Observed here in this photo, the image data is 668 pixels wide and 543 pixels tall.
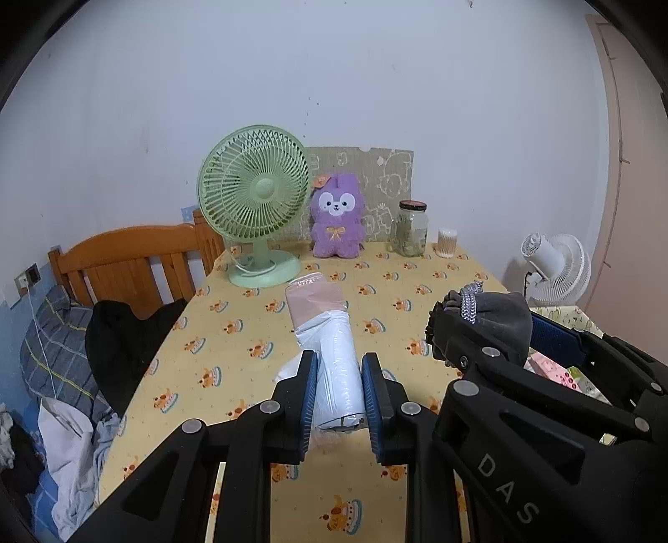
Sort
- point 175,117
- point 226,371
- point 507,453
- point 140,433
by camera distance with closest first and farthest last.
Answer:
1. point 507,453
2. point 140,433
3. point 226,371
4. point 175,117

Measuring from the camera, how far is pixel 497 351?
74 mm

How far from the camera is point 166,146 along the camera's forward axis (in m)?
0.54

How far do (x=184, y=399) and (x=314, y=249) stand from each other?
0.48 metres

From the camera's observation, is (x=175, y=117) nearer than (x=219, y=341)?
No

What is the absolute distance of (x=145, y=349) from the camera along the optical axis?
66.7 centimetres

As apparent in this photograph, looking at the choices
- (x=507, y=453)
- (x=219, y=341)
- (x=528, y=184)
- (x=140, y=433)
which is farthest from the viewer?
(x=528, y=184)

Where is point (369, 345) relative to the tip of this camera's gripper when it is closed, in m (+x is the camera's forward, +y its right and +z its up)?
(0.246, 0.049, -0.045)

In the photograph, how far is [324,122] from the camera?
574mm

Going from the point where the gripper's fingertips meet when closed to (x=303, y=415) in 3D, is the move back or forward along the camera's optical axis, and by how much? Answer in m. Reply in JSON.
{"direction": "back", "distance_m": 0.054}

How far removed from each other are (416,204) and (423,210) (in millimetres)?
25

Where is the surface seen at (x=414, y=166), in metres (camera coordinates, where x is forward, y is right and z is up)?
(0.649, 0.221, 0.358)

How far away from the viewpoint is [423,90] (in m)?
0.53

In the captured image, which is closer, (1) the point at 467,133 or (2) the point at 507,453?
(2) the point at 507,453

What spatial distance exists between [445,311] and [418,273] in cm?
48.1

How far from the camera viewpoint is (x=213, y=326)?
414 mm

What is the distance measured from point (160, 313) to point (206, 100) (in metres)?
0.72

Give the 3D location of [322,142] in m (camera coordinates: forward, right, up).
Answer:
(0.602, -0.040, 0.399)

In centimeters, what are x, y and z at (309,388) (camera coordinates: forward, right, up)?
(9.4, -1.1, -3.7)

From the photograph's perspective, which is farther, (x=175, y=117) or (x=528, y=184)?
(x=528, y=184)

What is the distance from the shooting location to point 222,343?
377 mm

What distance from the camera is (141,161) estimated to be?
0.54m

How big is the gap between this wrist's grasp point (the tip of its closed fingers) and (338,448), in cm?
16.6

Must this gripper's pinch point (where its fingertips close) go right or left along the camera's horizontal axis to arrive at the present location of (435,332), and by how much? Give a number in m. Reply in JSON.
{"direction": "right", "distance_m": 0.051}

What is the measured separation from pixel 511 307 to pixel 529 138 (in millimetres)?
910

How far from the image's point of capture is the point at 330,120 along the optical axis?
572mm

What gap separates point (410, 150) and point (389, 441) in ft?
2.42
